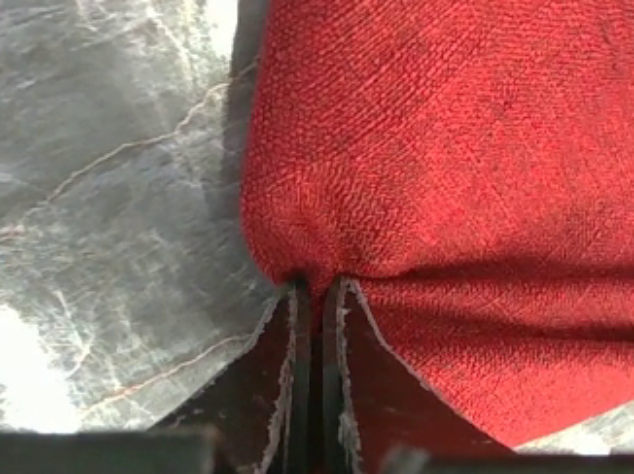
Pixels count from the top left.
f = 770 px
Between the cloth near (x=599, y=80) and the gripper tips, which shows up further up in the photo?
the cloth near (x=599, y=80)
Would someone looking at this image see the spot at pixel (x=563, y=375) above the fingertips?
no
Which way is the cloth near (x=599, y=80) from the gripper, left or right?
right
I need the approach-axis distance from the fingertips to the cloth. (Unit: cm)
3.3
